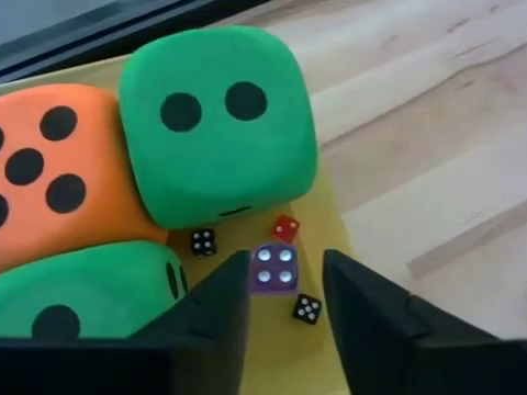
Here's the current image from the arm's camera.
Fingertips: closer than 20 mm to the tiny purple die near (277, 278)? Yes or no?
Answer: yes
